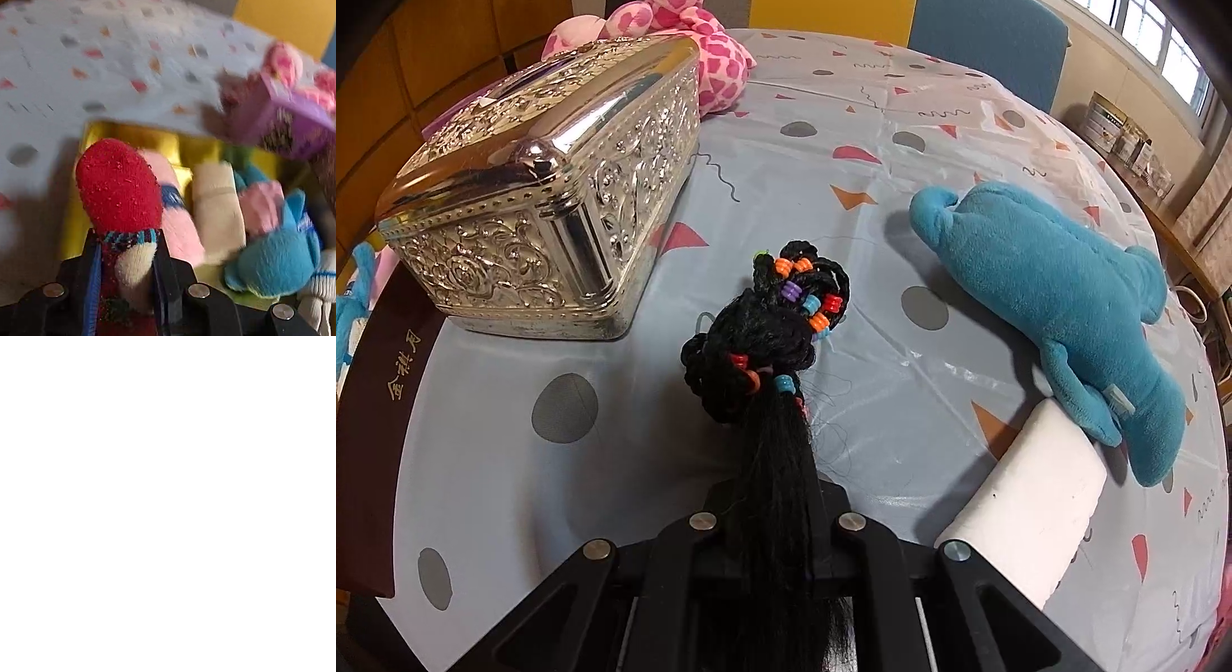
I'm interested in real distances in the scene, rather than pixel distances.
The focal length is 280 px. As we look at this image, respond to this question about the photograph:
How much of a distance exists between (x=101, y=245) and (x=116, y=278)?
0.044ft

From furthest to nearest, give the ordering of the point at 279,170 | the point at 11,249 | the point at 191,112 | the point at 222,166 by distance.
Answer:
the point at 191,112 → the point at 279,170 → the point at 222,166 → the point at 11,249

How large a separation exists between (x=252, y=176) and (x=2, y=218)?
0.838 ft

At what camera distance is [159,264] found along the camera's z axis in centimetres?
9.1

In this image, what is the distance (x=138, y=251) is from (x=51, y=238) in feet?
0.494

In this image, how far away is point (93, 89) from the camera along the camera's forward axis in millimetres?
368

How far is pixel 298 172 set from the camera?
1.092 ft

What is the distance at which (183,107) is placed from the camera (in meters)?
0.401

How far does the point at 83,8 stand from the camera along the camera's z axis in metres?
0.573

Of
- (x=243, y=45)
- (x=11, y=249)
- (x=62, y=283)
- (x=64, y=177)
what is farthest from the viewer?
(x=243, y=45)

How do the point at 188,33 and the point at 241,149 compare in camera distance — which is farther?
the point at 188,33

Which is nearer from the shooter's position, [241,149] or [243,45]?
[241,149]

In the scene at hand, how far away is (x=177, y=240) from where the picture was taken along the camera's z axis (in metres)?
0.205

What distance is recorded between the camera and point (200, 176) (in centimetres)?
28.3

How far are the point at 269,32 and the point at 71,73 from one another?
816 mm

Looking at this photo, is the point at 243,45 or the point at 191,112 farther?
the point at 243,45

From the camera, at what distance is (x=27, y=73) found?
352mm

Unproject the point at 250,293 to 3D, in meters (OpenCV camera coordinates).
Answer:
(0.082, 0.118, 0.239)

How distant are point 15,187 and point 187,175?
0.180 m

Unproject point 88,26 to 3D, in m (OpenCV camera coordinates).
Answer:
(-0.154, -0.289, 0.498)

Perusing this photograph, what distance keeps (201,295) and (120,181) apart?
5.3 cm

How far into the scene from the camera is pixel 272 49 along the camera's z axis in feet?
1.306

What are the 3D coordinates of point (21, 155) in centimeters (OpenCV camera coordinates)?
(-15.0, -1.2, 25.8)
